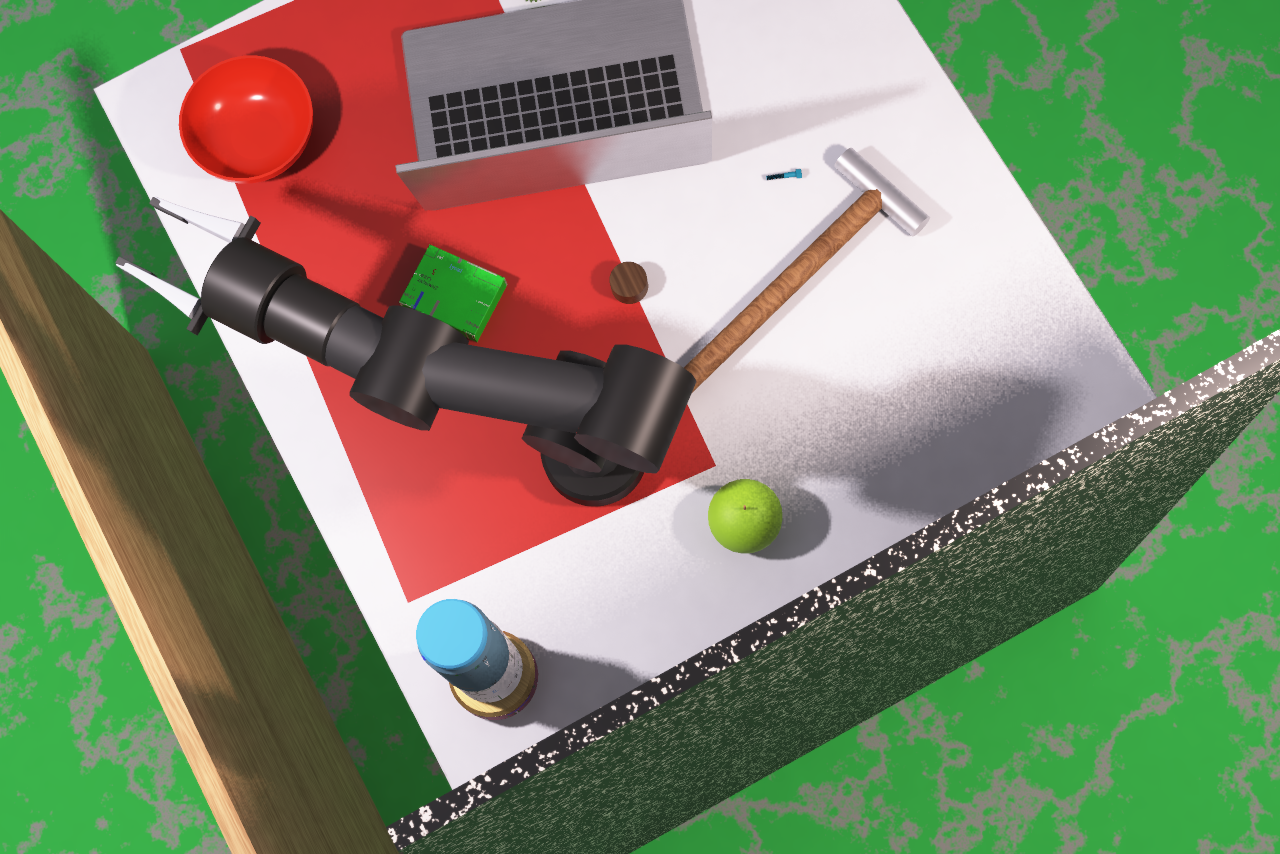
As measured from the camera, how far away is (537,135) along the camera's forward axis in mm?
2058

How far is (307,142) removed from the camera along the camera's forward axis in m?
2.044

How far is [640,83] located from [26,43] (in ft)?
4.210

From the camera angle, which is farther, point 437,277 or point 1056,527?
point 437,277

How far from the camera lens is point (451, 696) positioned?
75.82 inches

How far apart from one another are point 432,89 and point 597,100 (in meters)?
0.177

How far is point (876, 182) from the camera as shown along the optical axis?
2.006 metres

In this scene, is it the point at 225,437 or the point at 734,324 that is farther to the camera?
the point at 225,437

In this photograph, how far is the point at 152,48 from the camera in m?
2.919

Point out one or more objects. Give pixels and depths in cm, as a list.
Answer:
- jar [462,645]: 163.5 cm
- cylinder [628,282]: 199.9 cm

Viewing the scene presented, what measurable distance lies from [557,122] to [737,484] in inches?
17.59

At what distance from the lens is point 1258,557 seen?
2619 millimetres

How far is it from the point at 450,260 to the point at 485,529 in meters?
0.282

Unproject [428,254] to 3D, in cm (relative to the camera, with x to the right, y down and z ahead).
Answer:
(-21.8, -17.8, 202.2)

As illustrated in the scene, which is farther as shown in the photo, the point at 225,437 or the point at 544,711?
the point at 225,437

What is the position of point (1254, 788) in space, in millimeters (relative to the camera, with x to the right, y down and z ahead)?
(798, 469, 2543)

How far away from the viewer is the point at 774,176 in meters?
2.036

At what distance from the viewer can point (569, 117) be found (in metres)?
2.061
